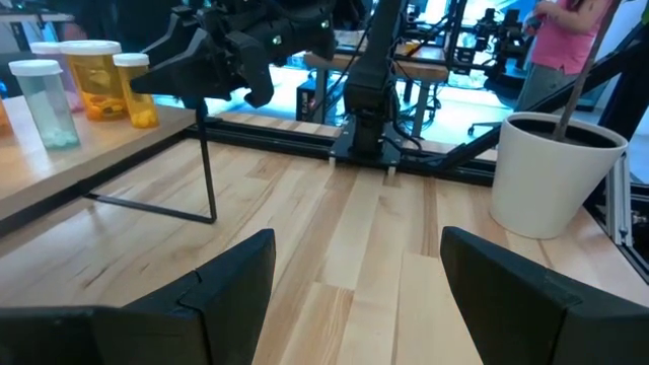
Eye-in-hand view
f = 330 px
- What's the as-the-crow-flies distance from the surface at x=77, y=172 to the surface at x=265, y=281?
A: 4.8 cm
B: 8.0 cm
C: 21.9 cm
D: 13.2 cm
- C: 21.9 cm
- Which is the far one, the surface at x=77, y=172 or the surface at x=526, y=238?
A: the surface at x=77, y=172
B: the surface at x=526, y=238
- B: the surface at x=526, y=238
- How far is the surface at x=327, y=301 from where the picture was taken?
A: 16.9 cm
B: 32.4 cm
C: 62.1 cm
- B: 32.4 cm
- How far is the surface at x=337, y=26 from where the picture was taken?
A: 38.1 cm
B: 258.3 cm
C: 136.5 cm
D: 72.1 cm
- A: 38.1 cm
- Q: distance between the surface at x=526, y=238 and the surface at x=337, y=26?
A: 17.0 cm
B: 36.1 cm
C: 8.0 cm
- B: 36.1 cm
